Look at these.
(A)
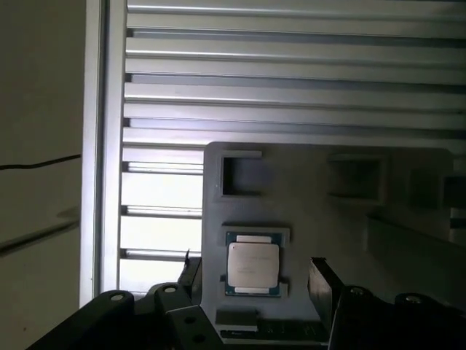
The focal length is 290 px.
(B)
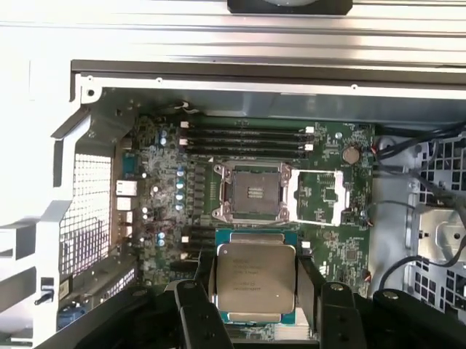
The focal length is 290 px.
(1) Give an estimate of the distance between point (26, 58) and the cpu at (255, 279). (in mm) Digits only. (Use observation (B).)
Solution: 226
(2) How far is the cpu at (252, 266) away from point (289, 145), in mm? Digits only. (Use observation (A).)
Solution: 107
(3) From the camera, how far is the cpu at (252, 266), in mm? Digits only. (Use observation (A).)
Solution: 238
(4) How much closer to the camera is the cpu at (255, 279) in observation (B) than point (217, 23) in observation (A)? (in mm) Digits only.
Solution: 97
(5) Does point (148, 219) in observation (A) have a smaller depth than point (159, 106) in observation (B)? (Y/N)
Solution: Y.
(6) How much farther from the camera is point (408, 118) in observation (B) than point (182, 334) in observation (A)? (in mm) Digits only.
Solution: 252
